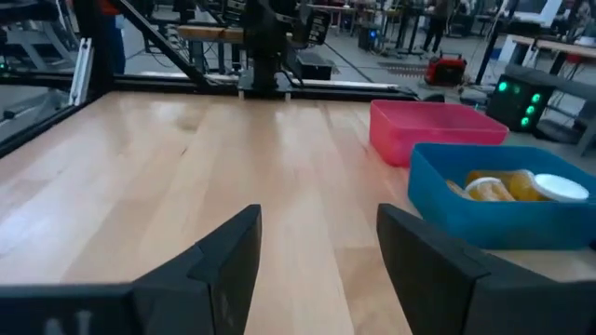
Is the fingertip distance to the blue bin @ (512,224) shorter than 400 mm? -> Yes
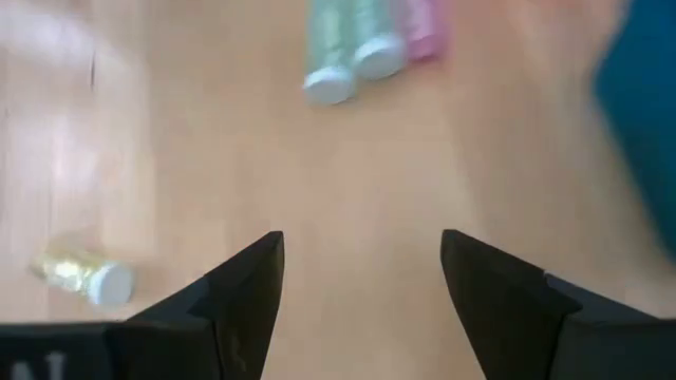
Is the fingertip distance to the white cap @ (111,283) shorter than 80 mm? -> No
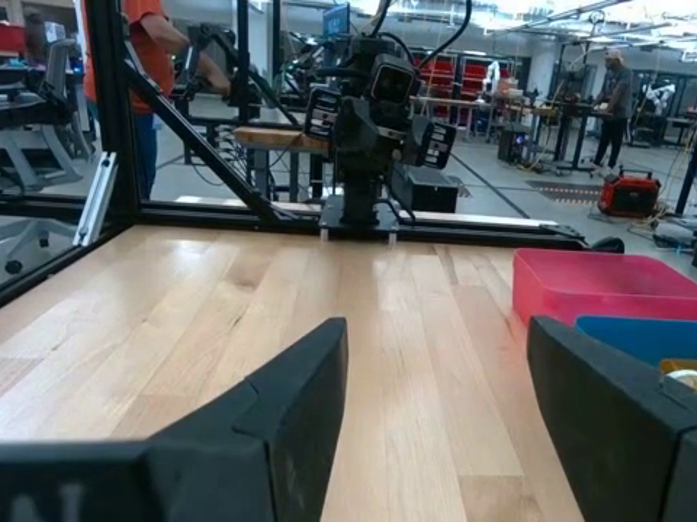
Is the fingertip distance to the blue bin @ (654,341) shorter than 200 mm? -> No
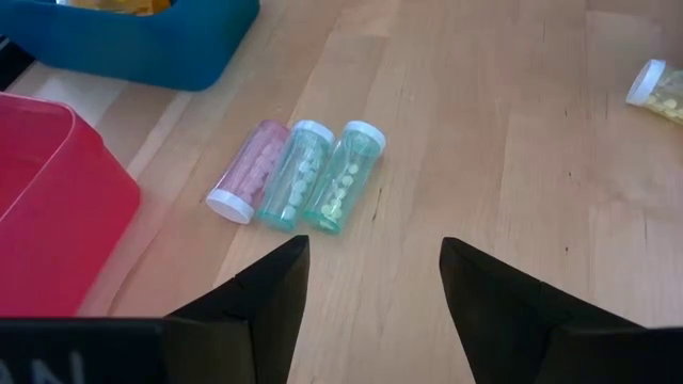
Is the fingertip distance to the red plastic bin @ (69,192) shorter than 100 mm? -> No
